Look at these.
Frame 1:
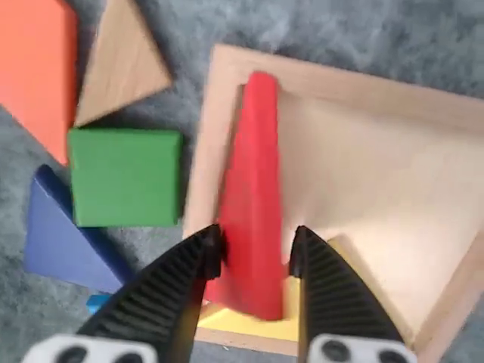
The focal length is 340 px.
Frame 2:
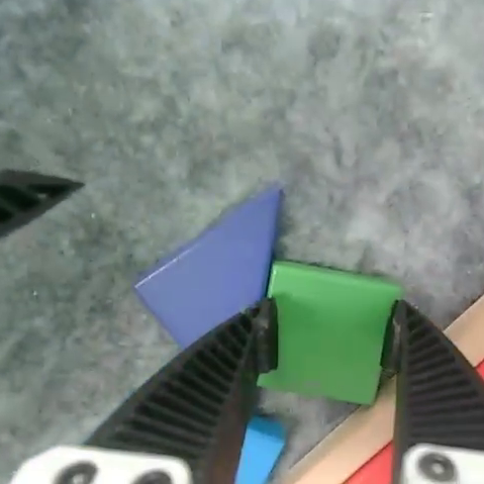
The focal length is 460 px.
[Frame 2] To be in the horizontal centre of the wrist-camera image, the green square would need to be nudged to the left.
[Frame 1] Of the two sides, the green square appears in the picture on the left.
